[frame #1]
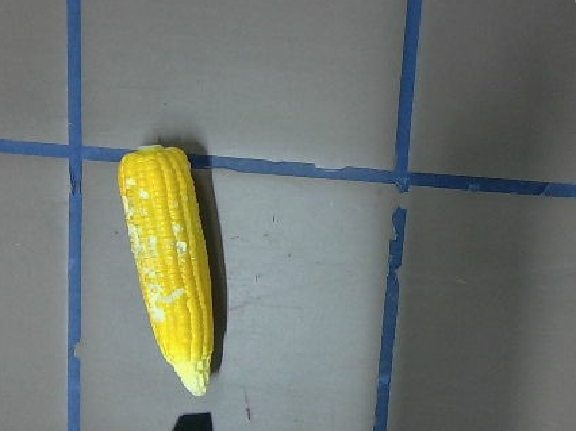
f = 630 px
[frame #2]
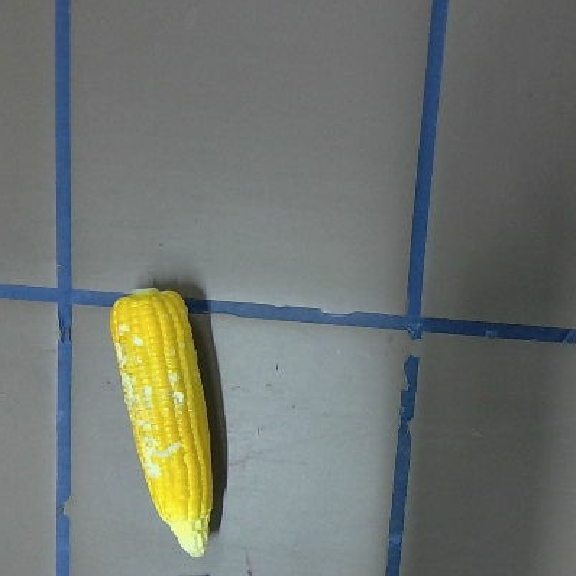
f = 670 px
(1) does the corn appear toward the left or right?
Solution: left
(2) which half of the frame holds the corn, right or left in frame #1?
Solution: left
